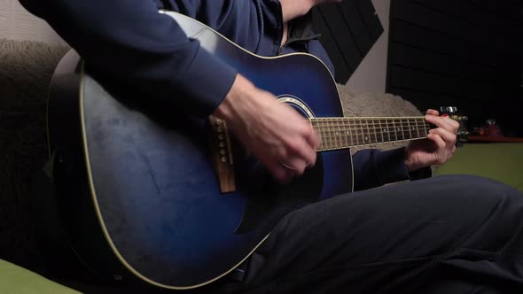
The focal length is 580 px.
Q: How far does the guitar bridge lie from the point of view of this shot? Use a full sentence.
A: The z-distance from the camera to the guitar bridge is 1.24 meters.
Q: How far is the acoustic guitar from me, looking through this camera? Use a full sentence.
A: Relative to the camera, the acoustic guitar sits at a depth of 1.18 meters.
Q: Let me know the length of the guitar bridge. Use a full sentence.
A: The true length of the guitar bridge, not its pixel size, is 0.16 meters.
